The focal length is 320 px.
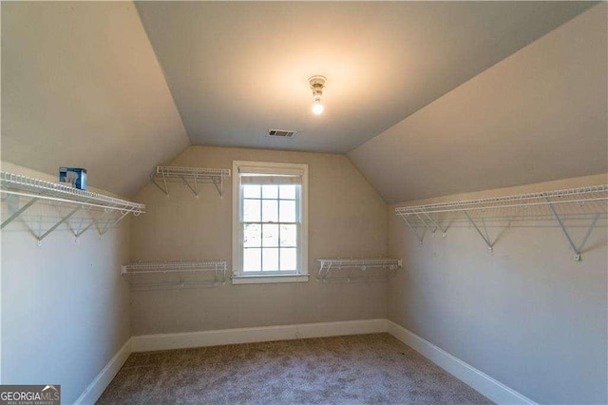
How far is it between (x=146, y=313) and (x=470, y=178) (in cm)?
350

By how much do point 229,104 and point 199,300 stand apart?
227 centimetres

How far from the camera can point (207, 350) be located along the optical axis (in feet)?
11.3

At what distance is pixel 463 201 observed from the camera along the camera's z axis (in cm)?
273

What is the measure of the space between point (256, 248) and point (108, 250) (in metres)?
1.54

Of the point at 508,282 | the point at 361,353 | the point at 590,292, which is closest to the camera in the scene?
the point at 590,292

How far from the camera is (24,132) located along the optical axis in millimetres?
1403

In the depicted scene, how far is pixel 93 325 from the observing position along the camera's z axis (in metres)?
2.45

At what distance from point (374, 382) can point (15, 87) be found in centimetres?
308

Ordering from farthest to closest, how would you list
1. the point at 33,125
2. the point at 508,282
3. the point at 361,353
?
the point at 361,353 → the point at 508,282 → the point at 33,125

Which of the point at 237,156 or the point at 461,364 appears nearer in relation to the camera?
the point at 461,364

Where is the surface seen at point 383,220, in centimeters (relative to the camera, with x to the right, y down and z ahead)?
(104, 23, 420)

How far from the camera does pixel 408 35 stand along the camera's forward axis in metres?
1.56

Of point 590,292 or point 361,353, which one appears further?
point 361,353

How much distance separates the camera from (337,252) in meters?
4.03

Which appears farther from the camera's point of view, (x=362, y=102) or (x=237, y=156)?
(x=237, y=156)

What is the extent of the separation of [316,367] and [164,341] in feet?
5.51

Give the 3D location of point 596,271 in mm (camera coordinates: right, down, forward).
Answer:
(1748, 412, 1908)

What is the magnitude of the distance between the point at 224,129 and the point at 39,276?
1.86 m

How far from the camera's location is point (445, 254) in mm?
3158

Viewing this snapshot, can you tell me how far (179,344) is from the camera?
3482mm

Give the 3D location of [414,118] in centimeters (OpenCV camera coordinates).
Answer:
(89, -68, 256)

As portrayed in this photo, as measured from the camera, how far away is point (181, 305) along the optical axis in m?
3.54
